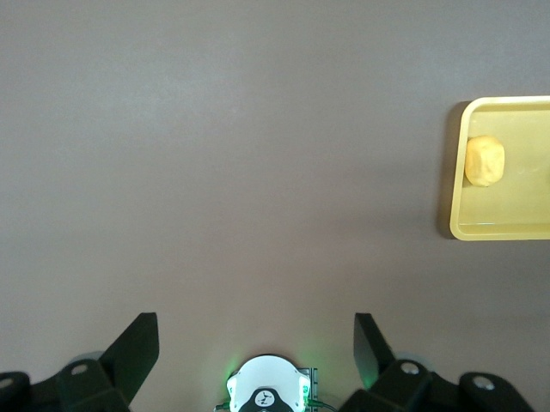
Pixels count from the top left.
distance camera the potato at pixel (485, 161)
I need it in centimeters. 57.6
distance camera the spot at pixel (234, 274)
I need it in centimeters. 69.0
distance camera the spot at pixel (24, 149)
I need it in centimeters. 64.2
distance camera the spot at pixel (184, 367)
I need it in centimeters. 75.0
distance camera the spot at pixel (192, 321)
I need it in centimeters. 72.0
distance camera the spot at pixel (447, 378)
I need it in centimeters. 73.0
